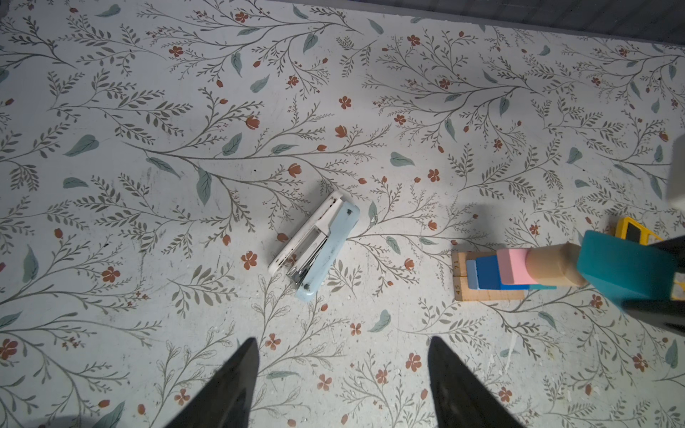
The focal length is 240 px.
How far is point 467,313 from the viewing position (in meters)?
0.269

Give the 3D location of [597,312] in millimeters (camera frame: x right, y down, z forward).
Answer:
(309, 111, 290)

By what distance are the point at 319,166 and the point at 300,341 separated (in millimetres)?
178

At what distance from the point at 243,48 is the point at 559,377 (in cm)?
52.1

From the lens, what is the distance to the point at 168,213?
251 mm

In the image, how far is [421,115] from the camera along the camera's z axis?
0.320m

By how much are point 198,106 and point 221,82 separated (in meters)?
0.040

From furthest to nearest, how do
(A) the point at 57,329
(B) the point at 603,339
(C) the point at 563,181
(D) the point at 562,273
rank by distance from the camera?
(C) the point at 563,181 → (B) the point at 603,339 → (A) the point at 57,329 → (D) the point at 562,273

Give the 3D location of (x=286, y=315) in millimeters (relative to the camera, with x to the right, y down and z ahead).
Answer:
(-57, 96, 244)

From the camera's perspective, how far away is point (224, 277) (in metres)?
0.244

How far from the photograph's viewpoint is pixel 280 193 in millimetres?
271

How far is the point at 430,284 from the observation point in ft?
0.889

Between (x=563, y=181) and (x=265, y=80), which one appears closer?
(x=265, y=80)

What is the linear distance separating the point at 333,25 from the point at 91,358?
43.9 cm

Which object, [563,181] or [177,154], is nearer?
[177,154]

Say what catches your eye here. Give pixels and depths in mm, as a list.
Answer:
- tan cylinder (552, 265): 186 mm

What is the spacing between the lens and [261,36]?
314mm

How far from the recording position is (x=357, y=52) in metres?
0.329
